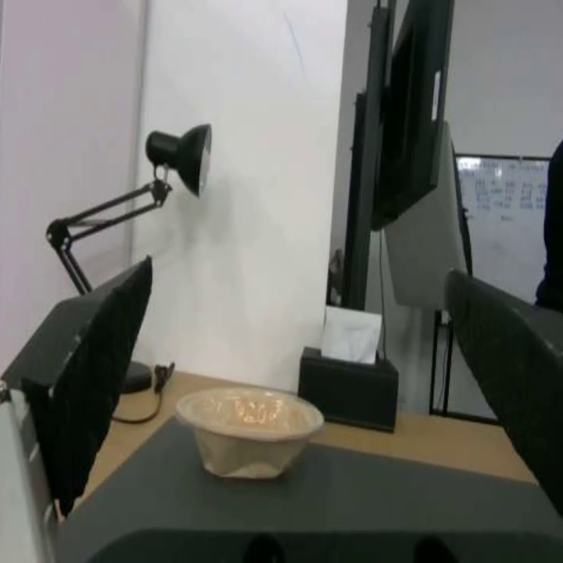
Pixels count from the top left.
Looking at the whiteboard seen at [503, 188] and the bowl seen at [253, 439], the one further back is the whiteboard.
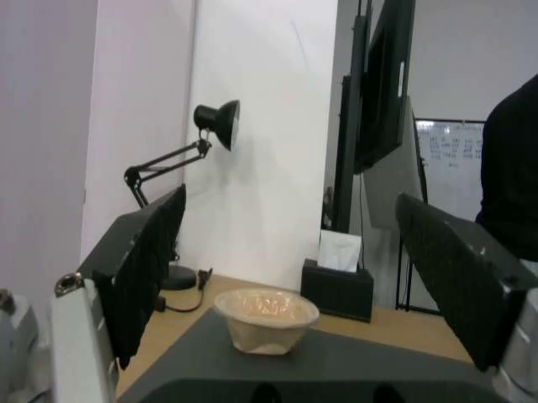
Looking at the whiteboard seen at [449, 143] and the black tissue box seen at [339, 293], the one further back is the whiteboard.
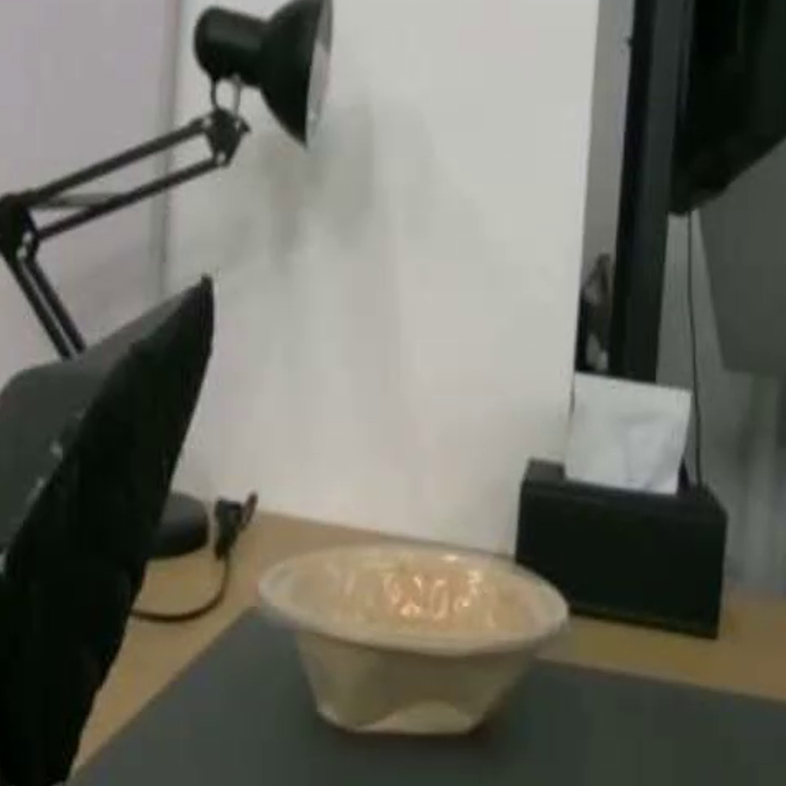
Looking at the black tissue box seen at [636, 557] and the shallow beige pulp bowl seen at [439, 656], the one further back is the black tissue box.
